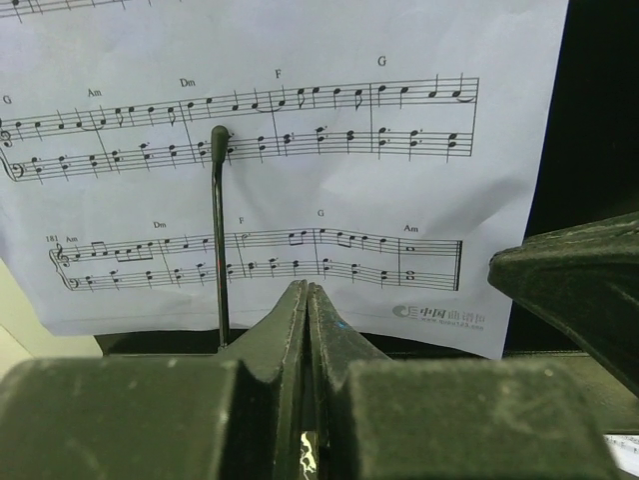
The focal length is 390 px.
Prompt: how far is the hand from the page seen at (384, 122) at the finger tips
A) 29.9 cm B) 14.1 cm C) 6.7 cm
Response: C)

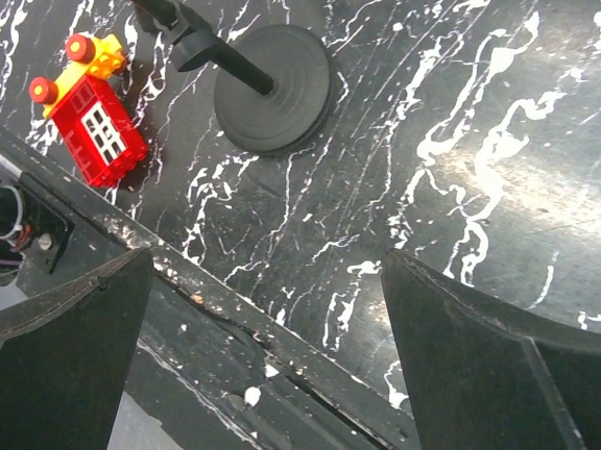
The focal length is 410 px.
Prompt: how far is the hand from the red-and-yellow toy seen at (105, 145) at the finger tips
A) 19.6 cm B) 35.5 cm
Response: B)

